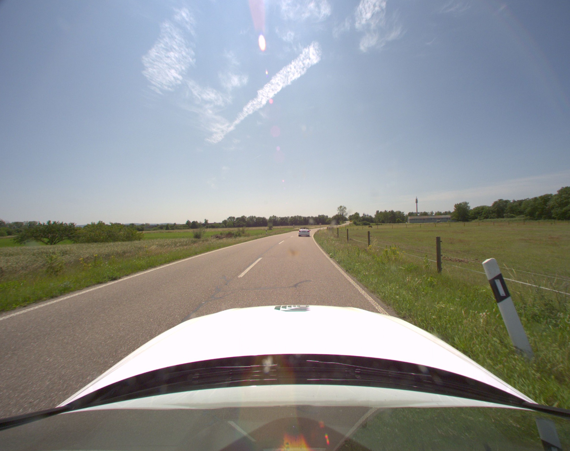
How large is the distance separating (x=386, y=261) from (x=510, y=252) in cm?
1391

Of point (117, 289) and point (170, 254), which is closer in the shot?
point (117, 289)

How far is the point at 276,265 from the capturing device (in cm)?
829

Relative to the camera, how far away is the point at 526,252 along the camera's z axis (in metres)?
15.7

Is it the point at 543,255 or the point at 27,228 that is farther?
the point at 27,228

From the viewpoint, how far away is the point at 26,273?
687cm

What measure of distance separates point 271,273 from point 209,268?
240cm

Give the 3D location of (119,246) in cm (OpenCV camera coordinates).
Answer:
(-1605, 205, 2017)

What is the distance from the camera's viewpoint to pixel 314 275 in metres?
6.44

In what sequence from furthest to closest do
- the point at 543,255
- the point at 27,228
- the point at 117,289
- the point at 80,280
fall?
the point at 27,228
the point at 543,255
the point at 80,280
the point at 117,289

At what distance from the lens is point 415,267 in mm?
7209

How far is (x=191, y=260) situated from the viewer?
9.24 m

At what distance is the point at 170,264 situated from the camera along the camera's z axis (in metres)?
8.37

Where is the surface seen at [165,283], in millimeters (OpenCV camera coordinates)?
(-3276, 1550, 5673)

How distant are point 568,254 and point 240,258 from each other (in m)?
21.9

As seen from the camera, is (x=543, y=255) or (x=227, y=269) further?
(x=543, y=255)

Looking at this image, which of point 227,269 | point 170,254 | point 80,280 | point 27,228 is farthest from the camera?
point 27,228

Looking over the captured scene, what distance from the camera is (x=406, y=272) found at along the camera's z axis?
670 cm

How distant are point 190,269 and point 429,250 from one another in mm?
16599

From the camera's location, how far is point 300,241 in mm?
22094

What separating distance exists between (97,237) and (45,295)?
36.2m

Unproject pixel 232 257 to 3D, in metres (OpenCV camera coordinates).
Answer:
(-2.74, 1.60, 10.26)

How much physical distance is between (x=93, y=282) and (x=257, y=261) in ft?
17.2
